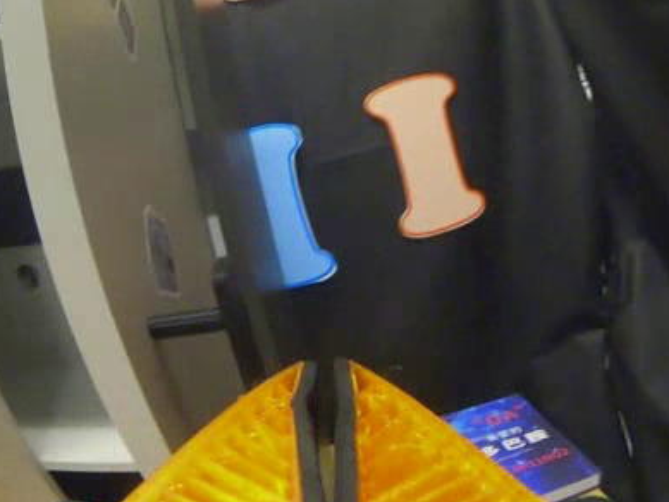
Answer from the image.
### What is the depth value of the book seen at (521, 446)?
0.675m.

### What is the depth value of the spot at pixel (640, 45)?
0.675m.

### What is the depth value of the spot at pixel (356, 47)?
0.874m.

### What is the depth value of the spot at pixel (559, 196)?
0.938m.

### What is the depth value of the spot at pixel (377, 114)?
0.902m.

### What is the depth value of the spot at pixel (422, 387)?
1.038m.

